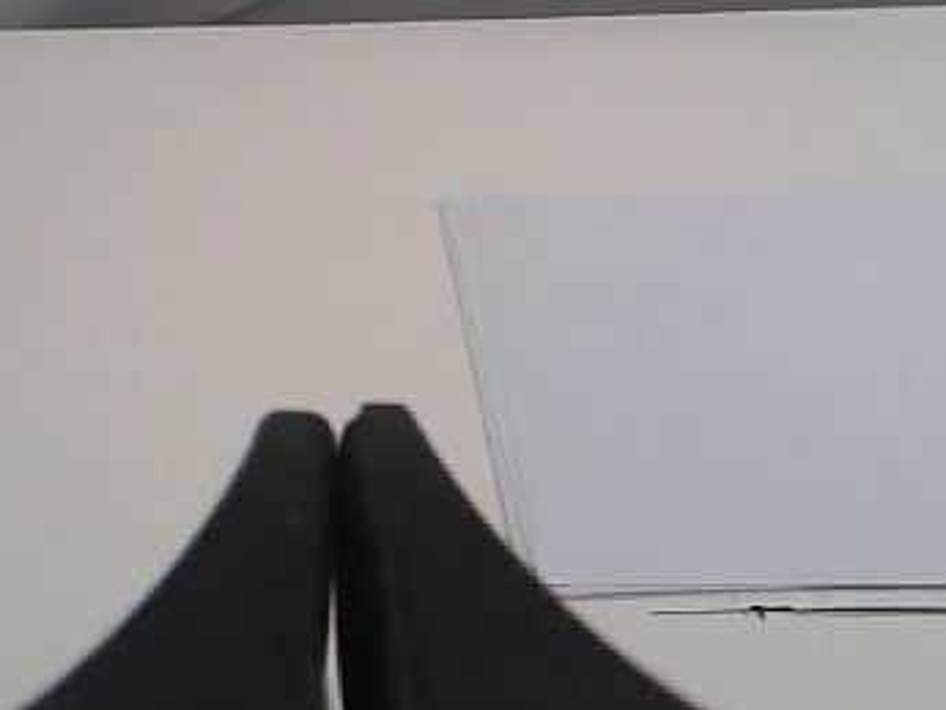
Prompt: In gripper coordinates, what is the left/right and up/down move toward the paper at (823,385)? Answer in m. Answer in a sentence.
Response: It's 0.163 m right and 0.142 m down in the gripper's frame.

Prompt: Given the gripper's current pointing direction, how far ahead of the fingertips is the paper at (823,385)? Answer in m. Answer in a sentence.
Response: The paper at (823,385) is 0.297 m ahead.

